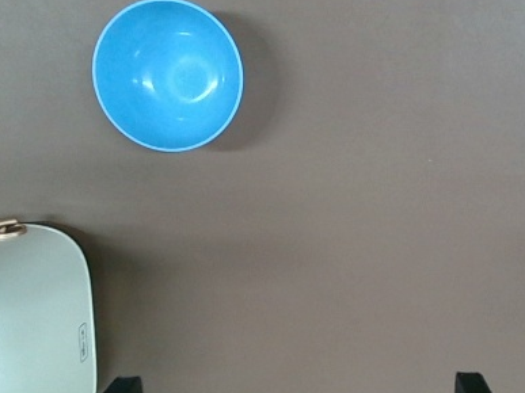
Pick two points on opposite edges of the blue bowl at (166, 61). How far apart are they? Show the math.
Actual size ≈ 13.5 cm
Edges: (132, 4), (202, 143)
Apparent size = sqrt((202 - 132)^2 + (143 - 4)^2) = 156 px
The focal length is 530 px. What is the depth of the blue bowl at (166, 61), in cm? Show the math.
Distance = focal length * actual size / apparent size = 530 * 13.5 / 156 = 45.9 cm
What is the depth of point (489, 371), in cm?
58.0
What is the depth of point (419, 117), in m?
0.52
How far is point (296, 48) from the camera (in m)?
0.51
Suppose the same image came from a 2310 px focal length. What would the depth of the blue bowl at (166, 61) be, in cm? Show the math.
Distance = focal length * actual size / apparent size = 2310 * 13.5 / 156 = 199.9 cm
